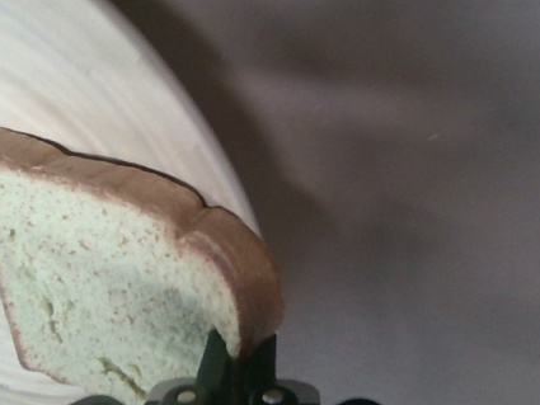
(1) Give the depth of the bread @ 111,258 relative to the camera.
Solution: Its depth is about 0.167 m.
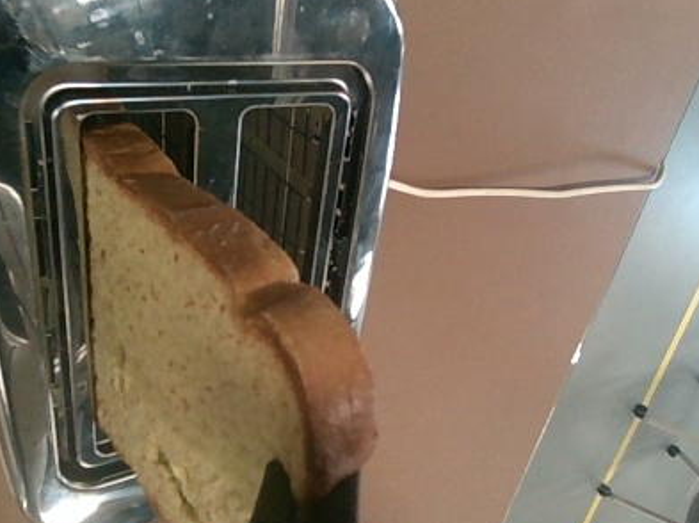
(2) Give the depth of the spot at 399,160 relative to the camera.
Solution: Its depth is about 0.523 m.
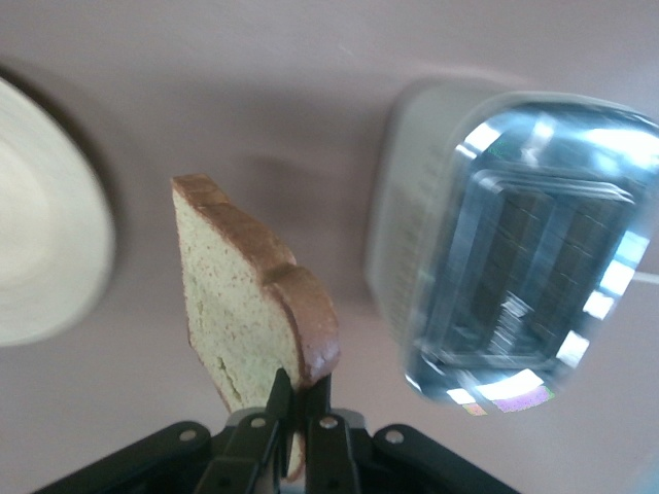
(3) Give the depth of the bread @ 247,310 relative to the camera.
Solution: Its depth is about 0.160 m.
